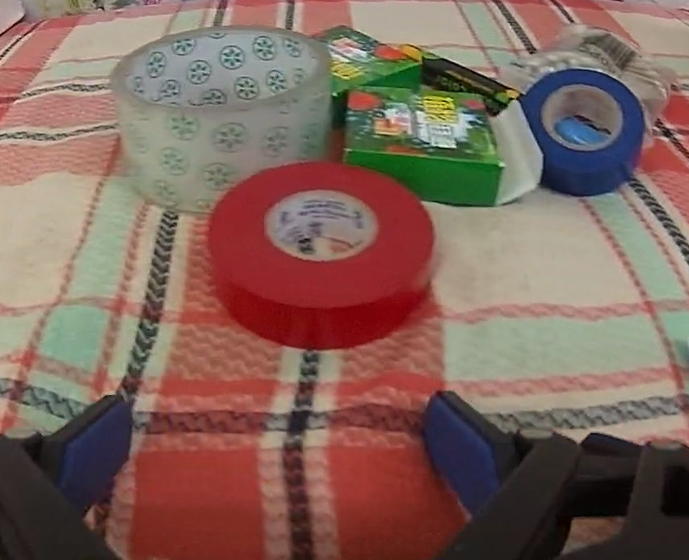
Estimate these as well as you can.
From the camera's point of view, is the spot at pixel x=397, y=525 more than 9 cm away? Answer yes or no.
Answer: Yes.
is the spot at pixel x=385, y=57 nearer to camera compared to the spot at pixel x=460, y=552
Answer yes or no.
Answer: No.
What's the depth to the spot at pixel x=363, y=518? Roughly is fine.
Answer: Approx. 14 cm.
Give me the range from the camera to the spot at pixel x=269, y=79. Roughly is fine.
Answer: Approx. 26 cm.
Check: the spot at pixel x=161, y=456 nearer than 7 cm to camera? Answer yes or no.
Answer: No.
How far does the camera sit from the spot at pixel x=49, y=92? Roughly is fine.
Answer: Approx. 29 cm.
